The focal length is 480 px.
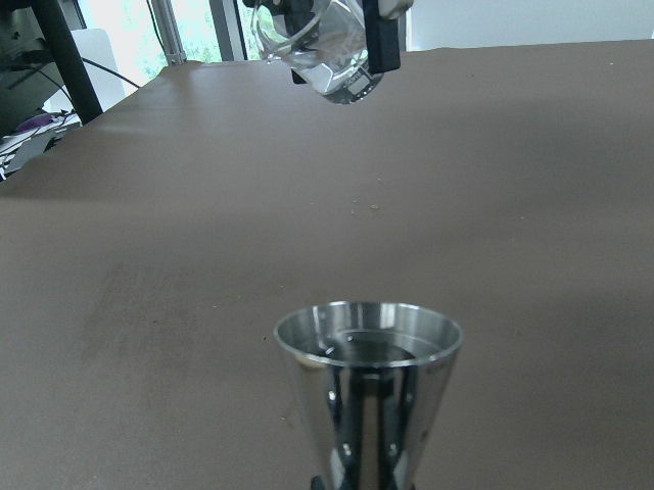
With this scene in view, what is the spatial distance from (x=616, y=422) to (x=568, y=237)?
0.605 ft

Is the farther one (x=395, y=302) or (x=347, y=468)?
(x=395, y=302)

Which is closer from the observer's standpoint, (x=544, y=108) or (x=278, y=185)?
(x=278, y=185)

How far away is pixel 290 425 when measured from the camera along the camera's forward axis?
0.954ft

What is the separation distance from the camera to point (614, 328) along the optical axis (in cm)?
32.7

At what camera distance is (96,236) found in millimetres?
493

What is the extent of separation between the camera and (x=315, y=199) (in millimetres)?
511

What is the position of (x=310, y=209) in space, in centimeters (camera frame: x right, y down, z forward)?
(-1.8, -4.0, 49.4)

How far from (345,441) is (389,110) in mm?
648

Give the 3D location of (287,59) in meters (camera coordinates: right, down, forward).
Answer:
(-0.022, -0.105, 0.266)

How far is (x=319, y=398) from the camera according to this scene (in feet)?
0.339

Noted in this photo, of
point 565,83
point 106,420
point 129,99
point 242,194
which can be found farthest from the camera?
point 129,99

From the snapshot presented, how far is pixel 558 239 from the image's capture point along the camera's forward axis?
41.3 centimetres

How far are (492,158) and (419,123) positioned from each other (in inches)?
5.49

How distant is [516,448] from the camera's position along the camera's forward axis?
0.867 feet

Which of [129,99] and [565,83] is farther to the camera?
[129,99]

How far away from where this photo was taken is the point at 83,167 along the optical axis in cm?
64.1

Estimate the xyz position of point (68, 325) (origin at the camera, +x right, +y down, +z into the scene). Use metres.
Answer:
(-0.210, 0.063, 0.385)

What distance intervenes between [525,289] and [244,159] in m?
0.385

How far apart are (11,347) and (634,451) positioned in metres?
0.430

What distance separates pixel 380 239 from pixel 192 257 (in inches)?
6.94

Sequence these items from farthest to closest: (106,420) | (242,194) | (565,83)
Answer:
1. (565,83)
2. (242,194)
3. (106,420)

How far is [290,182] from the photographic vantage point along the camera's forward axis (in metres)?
0.549
